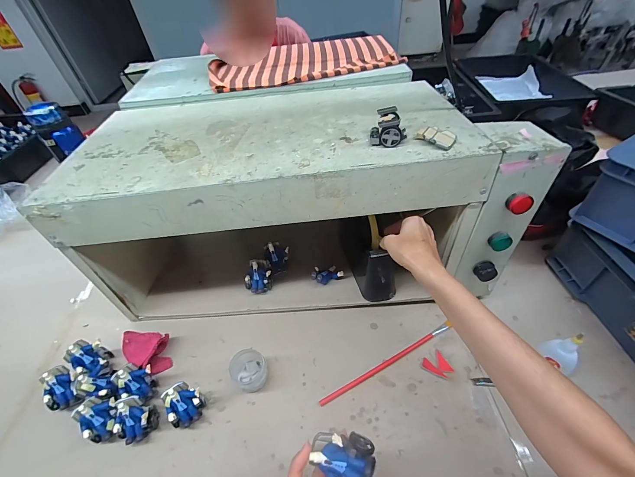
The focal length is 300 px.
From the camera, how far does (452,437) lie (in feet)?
1.314

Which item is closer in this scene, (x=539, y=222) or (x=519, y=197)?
(x=519, y=197)

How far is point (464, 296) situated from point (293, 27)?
1122 millimetres

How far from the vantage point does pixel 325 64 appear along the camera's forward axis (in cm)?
67.3

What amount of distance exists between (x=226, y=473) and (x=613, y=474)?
0.410m

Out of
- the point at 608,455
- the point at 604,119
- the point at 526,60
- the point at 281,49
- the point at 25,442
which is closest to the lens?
the point at 608,455

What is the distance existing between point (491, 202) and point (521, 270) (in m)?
0.278

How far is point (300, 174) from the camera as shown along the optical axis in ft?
1.151

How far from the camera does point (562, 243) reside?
1.785ft

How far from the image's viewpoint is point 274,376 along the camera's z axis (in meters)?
0.476

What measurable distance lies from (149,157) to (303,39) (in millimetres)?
921

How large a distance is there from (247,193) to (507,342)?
1.061 feet

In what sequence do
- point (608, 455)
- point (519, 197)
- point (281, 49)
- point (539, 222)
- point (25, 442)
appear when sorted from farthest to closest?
point (281, 49) > point (539, 222) > point (25, 442) > point (519, 197) > point (608, 455)

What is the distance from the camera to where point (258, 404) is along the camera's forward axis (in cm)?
44.8

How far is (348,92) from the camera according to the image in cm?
53.9

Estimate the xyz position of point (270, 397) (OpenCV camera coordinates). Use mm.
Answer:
(-72, 244, 454)

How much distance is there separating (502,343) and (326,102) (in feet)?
1.423

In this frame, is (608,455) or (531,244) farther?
(531,244)

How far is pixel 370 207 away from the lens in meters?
0.384

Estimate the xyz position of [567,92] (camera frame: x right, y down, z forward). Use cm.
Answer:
(88.6, -51.6, 104.7)

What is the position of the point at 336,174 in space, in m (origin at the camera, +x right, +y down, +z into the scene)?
(0.022, -0.076, 0.349)

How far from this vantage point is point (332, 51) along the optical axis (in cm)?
73.7
